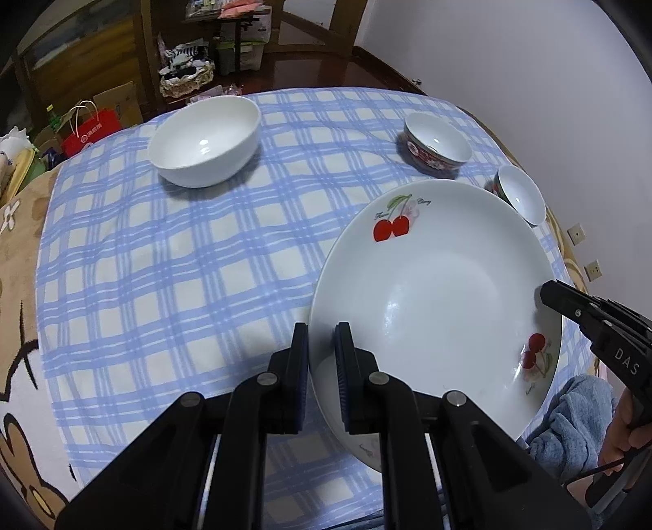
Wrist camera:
**I want to know how far the spot at pixel (234, 230) is from the camera. Answer in mm. Just the number.**
240

**For the spot at pixel (201, 348) and the spot at pixel (330, 207), which is farther from the camera?**
spot at pixel (330, 207)

**depth check: the spot at pixel (221, 120) beyond the spot at pixel (416, 220)?**
yes

**Find the distance between the spot at pixel (360, 235) and the camera. Answer in mm. Just the number.**
136

**Let me know the depth of the spot at pixel (499, 91). Answer in mm. Just the number.**
828

